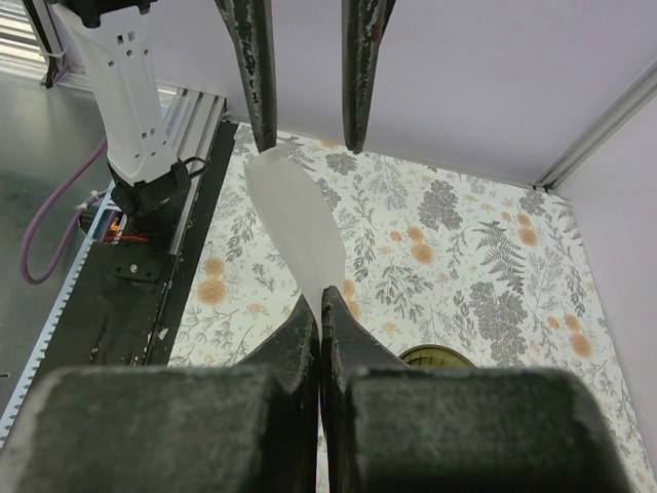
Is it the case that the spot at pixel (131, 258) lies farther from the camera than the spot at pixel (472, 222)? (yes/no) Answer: no
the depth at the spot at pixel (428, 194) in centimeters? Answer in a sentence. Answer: The depth is 77.3 cm.
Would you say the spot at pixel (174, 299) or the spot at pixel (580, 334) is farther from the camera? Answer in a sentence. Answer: The spot at pixel (580, 334) lies farther out.
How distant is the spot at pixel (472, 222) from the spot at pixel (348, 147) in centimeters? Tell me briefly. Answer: Somewhere around 69.7 cm.
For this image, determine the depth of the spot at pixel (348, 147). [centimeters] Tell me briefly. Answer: Estimated at 11.9 cm.
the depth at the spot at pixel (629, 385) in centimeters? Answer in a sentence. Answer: It's roughly 64.7 cm from the lens.
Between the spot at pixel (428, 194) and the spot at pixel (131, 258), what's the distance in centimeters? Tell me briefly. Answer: Approximately 52.8 cm.
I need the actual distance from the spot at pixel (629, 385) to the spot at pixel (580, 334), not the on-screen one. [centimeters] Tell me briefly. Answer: About 10.2 cm, straight-line.
